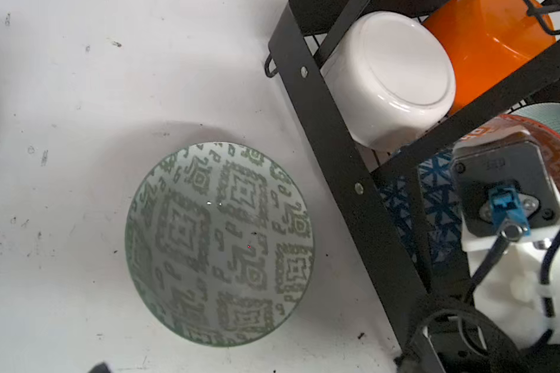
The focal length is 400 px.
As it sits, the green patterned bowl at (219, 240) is 0.049 metres tall.
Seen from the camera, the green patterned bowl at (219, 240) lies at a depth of 0.289 metres.
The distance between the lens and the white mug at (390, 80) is 0.308 metres.
